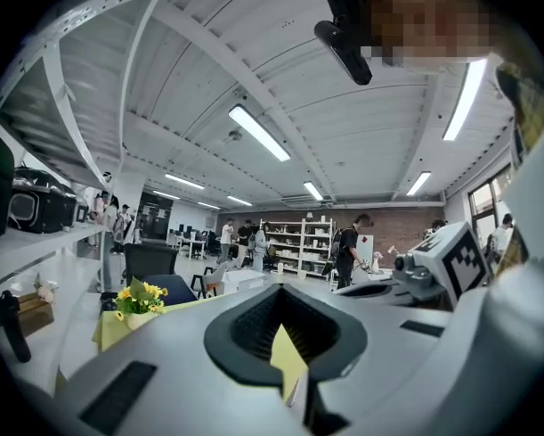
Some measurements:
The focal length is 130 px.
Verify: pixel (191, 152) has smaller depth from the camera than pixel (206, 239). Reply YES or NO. YES
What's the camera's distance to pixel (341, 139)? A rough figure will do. 2.0 m
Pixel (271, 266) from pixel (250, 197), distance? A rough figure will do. 2.8 m
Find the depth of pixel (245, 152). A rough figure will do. 2.7 m
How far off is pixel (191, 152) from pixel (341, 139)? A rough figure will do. 3.0 m
